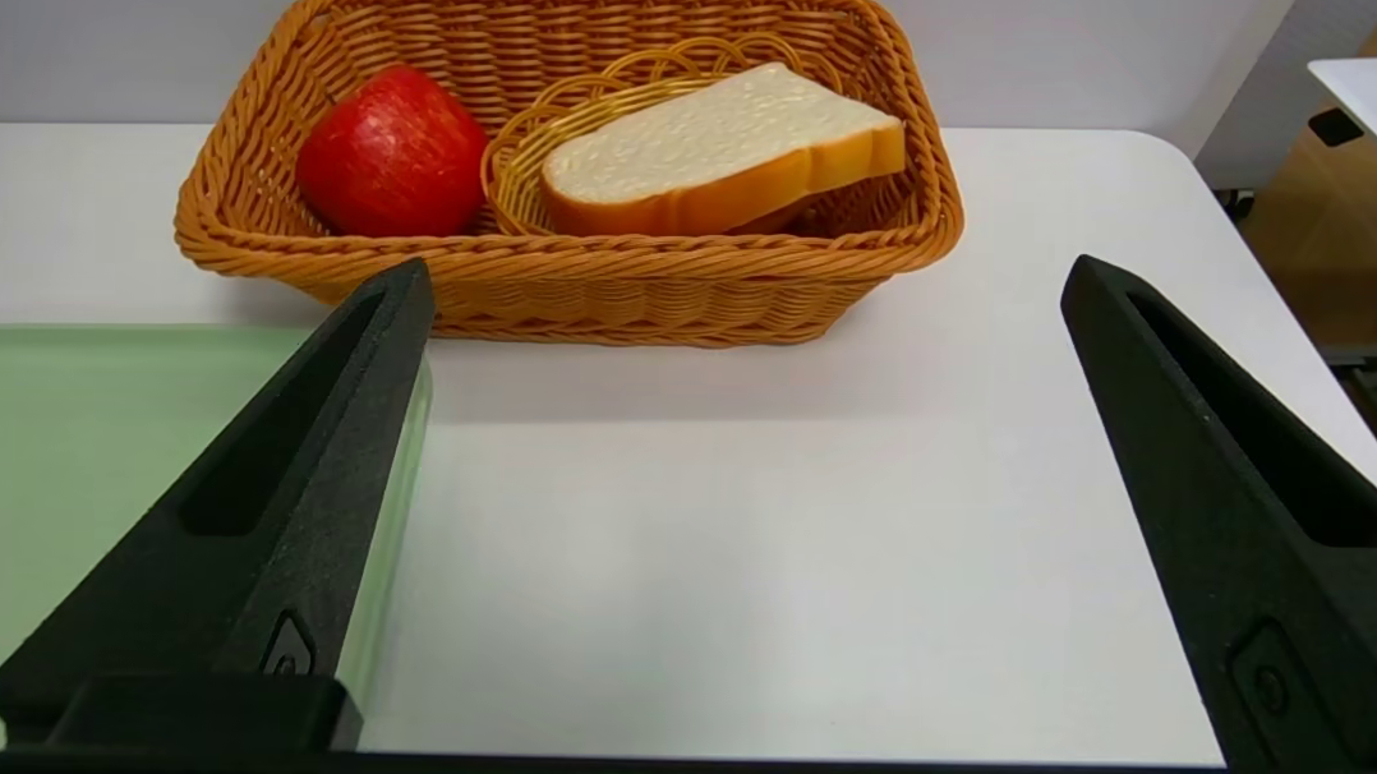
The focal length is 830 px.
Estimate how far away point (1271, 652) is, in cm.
7.9
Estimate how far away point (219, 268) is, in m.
0.292
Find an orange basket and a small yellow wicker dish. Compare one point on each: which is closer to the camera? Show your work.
Orange basket: pixel (617, 289), depth ≈ 32.7 cm
Small yellow wicker dish: pixel (565, 123), depth ≈ 39.0 cm
Comparison: 32.7 < 39.0
Closer to the camera: orange basket
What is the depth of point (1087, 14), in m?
0.446
